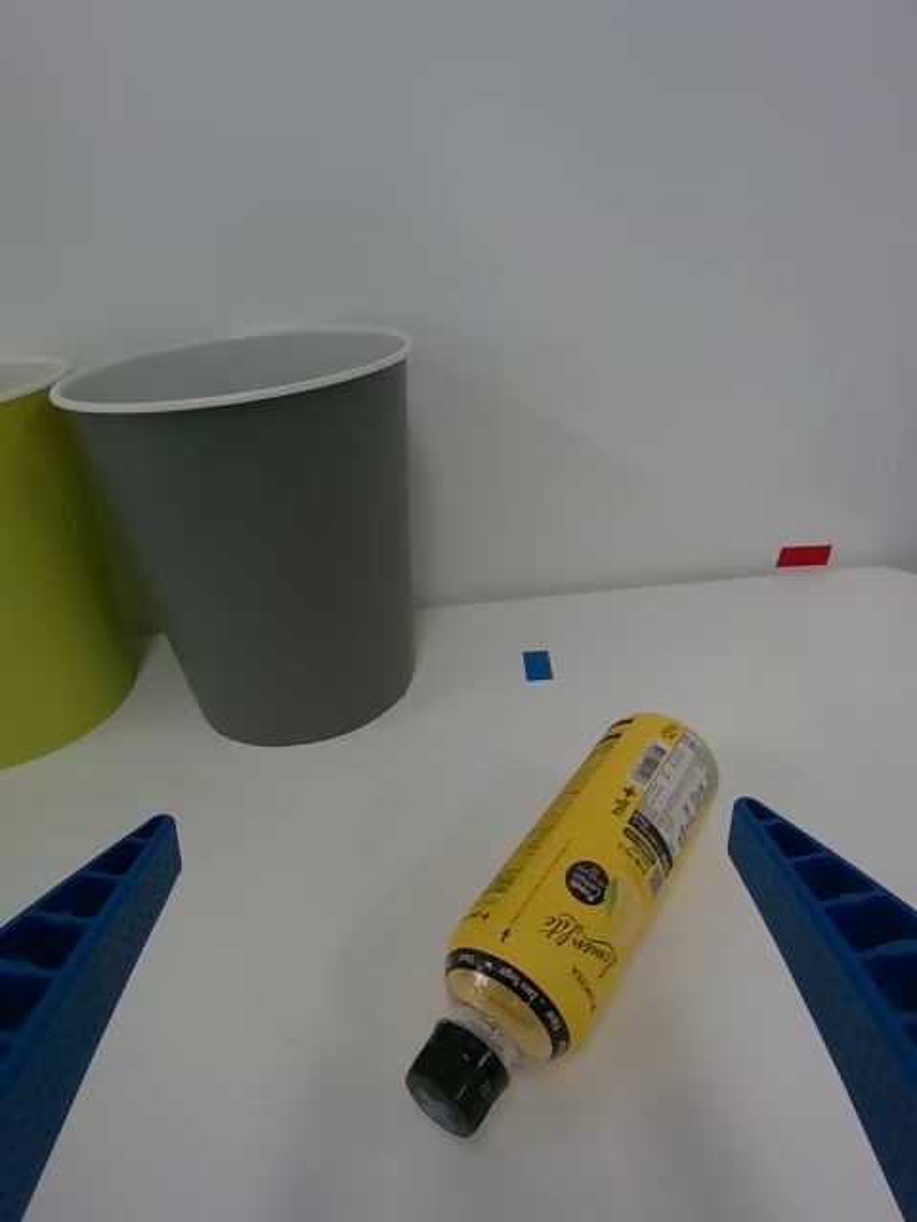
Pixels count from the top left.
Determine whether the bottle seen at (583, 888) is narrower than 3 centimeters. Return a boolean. false
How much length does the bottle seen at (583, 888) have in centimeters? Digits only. 20.6
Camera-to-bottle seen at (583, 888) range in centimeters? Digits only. 29.8
